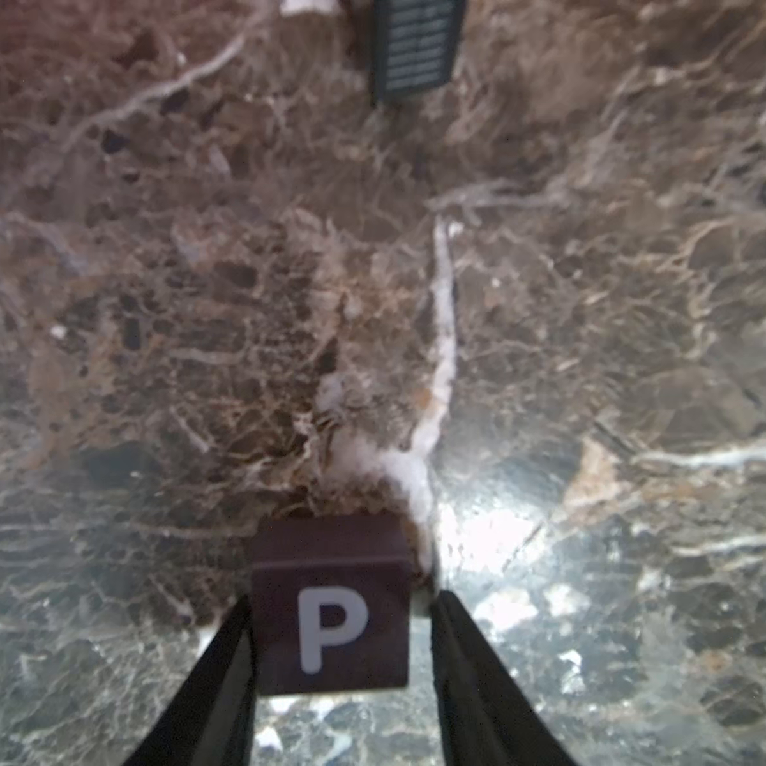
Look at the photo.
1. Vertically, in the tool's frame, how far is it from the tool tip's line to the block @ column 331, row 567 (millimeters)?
23 mm up
